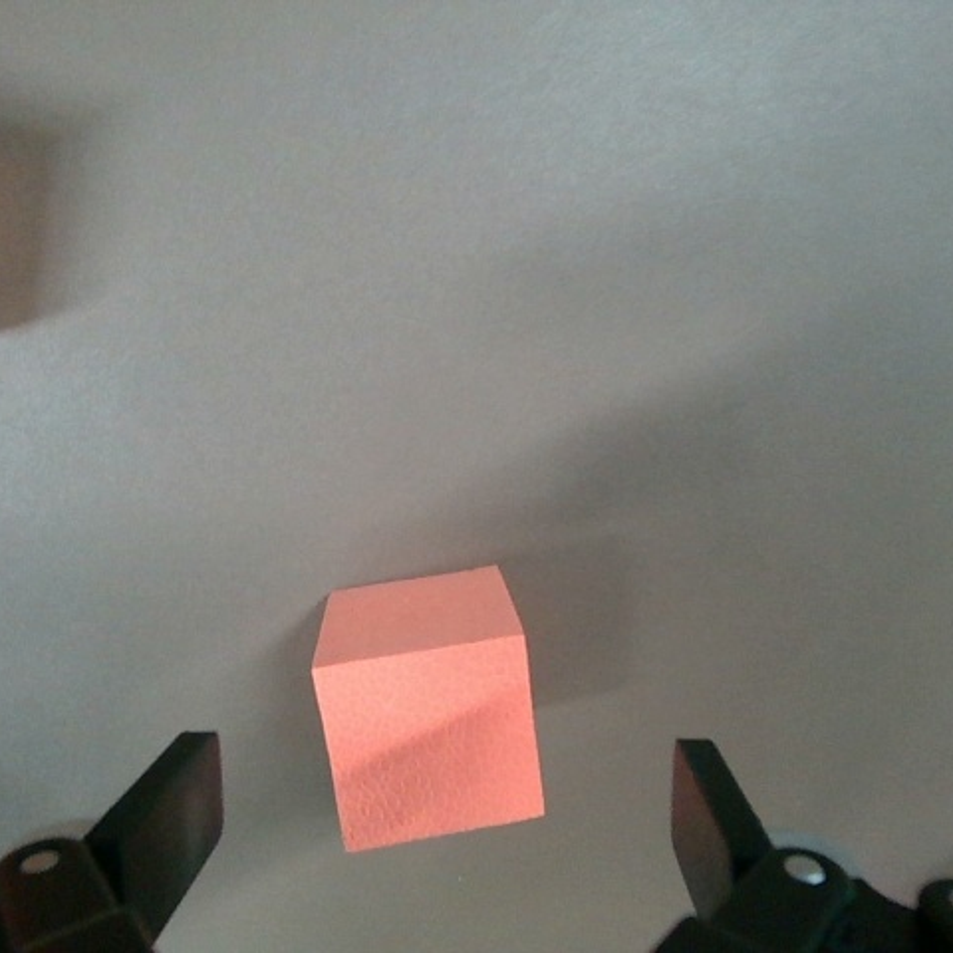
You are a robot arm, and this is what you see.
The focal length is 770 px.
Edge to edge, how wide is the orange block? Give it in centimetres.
The orange block has a width of 5.9 cm.
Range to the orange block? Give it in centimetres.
Measured from the camera, the orange block is 21.5 cm away.
